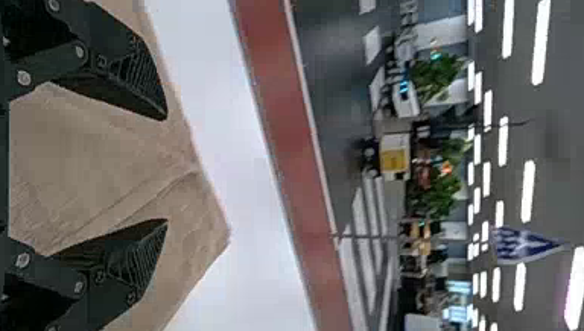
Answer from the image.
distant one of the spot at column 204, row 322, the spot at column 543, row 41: spot at column 543, row 41
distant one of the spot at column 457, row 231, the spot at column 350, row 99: spot at column 457, row 231
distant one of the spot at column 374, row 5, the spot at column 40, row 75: spot at column 374, row 5
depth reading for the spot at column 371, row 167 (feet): 19
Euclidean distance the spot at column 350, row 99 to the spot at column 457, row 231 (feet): 33
